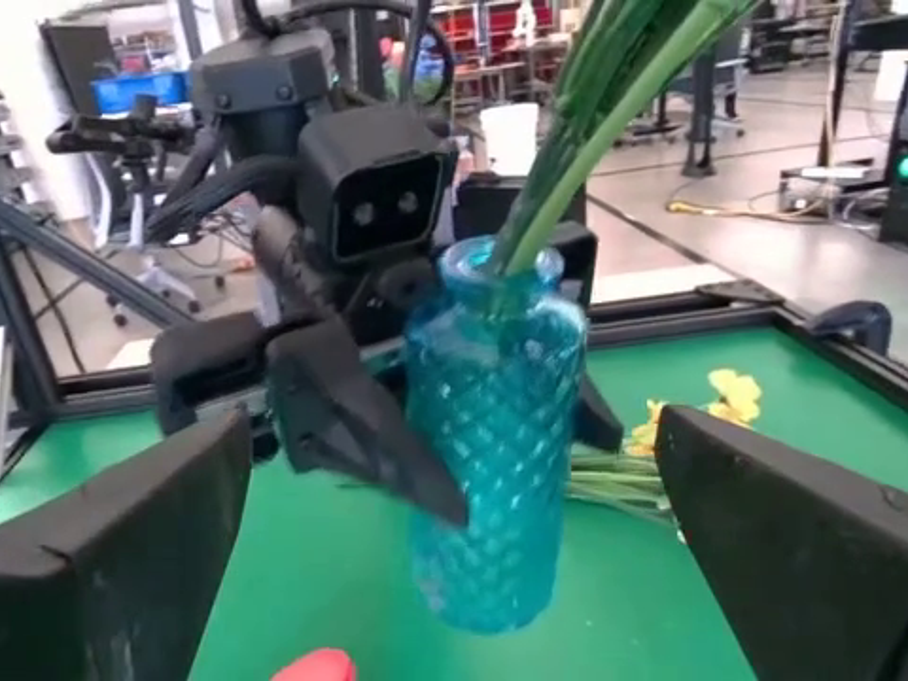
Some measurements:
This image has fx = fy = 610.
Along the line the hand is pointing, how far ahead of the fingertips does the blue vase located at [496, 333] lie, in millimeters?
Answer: 60 mm
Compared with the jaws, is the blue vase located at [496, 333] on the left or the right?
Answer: right
